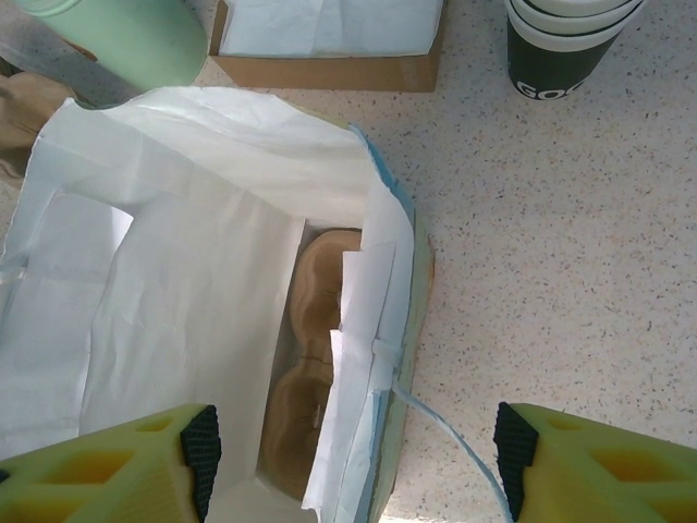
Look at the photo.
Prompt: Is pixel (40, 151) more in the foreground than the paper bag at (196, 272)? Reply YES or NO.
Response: YES.

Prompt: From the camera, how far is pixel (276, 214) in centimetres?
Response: 31.6

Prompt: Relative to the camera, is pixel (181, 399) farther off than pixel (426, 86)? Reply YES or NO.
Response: NO.

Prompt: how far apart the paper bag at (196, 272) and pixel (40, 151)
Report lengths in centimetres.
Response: 10.7

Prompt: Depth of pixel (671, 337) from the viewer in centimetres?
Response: 32.1

